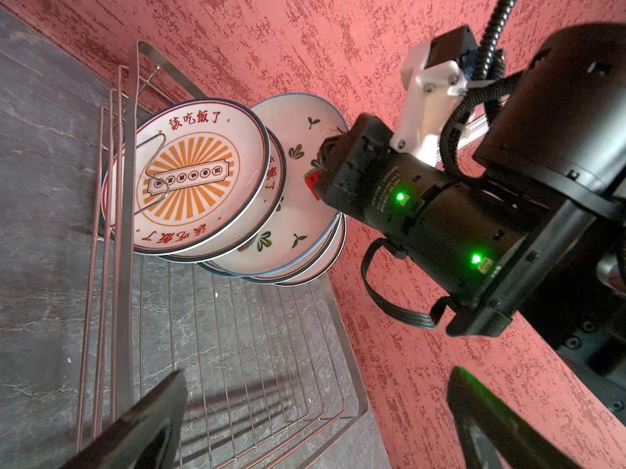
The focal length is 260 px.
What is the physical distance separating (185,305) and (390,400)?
61.2cm

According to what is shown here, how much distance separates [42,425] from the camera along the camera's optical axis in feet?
0.585

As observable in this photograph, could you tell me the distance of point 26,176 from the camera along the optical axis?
0.772 feet

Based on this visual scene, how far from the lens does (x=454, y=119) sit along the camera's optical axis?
0.169 meters

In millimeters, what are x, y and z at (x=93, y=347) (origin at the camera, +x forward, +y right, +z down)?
(223, -183, 88)

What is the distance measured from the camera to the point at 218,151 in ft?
0.933

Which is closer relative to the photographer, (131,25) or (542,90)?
(542,90)

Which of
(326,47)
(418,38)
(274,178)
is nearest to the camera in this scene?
(274,178)

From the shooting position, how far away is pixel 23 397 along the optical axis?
0.176 m

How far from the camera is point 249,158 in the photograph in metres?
0.269

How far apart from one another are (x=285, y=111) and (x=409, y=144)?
0.176 meters

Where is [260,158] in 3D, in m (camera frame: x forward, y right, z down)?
(0.260, -0.052, -0.070)

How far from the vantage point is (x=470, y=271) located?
0.416 feet

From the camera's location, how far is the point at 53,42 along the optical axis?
1.065 ft

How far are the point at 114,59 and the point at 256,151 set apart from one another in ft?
0.973

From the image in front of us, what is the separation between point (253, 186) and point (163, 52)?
300mm

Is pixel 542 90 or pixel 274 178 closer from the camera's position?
pixel 542 90

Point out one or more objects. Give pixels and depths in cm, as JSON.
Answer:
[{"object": "sunburst plates", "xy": [193, 178], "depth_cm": 27.4}]
